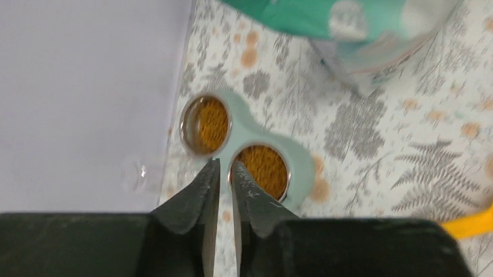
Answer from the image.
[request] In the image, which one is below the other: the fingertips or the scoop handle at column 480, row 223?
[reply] The scoop handle at column 480, row 223
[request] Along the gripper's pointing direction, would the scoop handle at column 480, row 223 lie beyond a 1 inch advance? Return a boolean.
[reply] True
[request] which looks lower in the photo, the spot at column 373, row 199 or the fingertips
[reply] The spot at column 373, row 199
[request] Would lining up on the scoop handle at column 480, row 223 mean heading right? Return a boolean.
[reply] True
